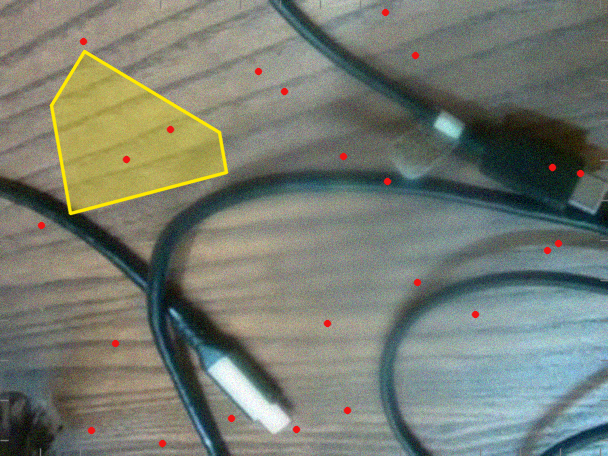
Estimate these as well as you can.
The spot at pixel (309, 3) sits 16 cm from the camera.
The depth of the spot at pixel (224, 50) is 18 cm.
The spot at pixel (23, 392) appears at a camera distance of 26 cm.
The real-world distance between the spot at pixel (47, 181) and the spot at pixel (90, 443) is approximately 10 cm.
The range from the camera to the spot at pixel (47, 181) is 22 cm.
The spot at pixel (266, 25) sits 17 cm from the camera.
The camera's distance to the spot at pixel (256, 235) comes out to 20 cm.
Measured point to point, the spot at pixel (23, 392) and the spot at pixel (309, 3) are 17 cm apart.
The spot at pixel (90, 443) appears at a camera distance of 26 cm.
